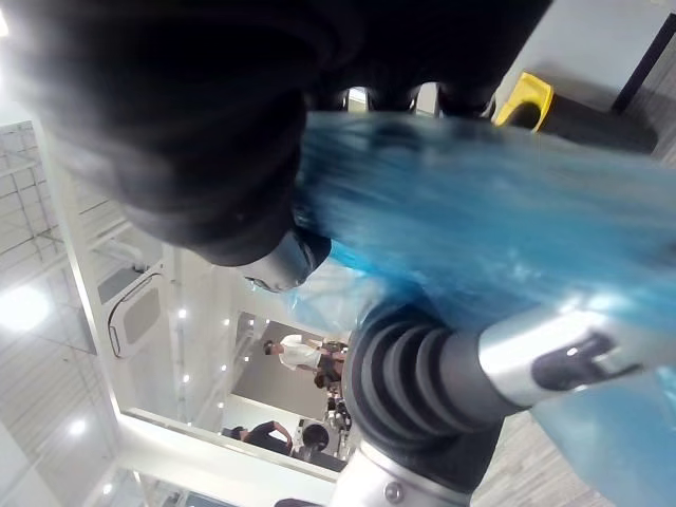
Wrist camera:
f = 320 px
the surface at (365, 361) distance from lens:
13 cm
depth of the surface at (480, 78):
9 cm
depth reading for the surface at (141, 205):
6 cm
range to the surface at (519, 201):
9 cm
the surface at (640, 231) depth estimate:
8 cm
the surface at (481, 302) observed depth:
10 cm
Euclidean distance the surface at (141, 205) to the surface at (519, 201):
10 cm
